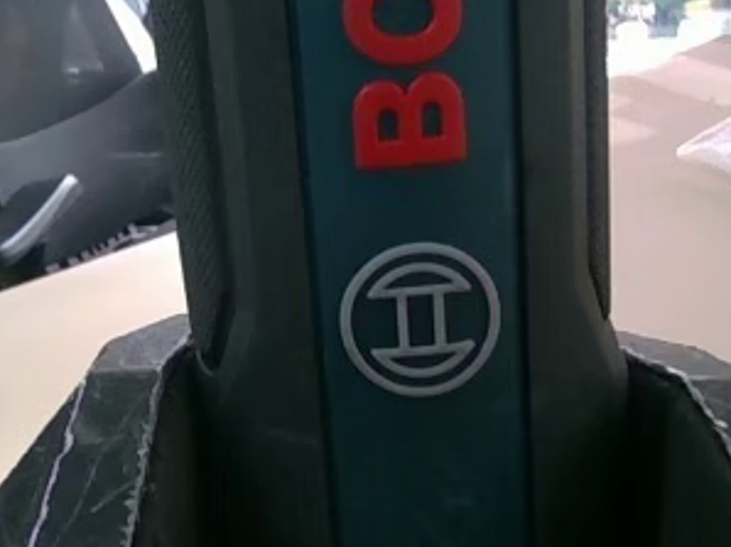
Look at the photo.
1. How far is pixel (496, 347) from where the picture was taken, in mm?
About 71mm.
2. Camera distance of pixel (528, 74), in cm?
Its depth is about 6.6cm.
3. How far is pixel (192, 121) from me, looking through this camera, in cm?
It's roughly 6.9cm from the lens.
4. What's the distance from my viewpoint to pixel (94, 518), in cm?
Around 6.2cm.
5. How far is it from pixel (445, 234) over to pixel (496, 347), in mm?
I'd say 9mm.
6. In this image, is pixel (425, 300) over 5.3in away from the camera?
nope
